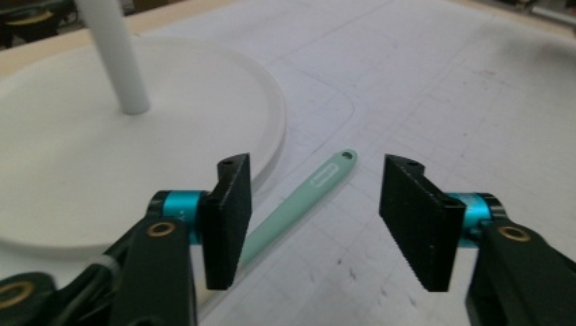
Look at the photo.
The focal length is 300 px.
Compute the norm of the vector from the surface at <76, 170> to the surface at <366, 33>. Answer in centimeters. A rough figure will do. 32 cm.
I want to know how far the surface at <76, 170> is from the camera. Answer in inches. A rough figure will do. 6 in.
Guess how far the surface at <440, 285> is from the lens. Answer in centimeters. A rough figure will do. 8 cm.
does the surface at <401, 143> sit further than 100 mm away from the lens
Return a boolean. True
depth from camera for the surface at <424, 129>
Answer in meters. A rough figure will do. 0.23 m.
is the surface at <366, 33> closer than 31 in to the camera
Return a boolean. True
